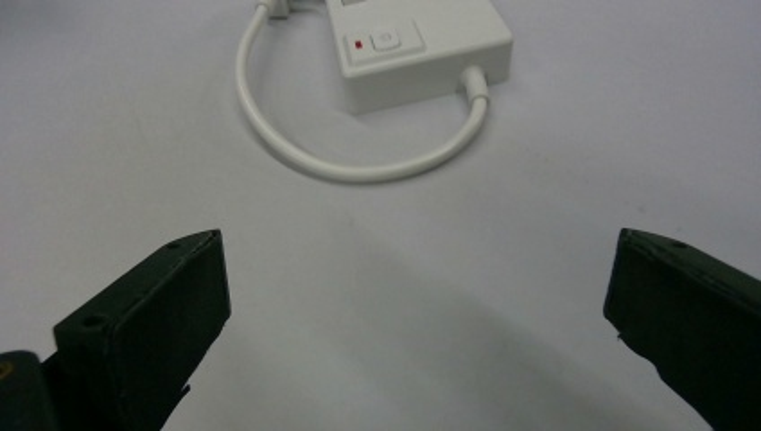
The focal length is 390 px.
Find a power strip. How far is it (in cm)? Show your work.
Pixel: (410, 42)
Edge pixels: (340, 57), (505, 23)
Span in the image = √((505 - 340)² + (57 - 23)²) = 168 px
Actual span ≈ 8.4 cm
Depth = focal length · actual span / span in the image = 390 · 8.4 / 168 = 19.5 cm
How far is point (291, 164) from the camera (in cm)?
19.3
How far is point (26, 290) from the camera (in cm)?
17.0
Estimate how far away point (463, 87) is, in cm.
20.4
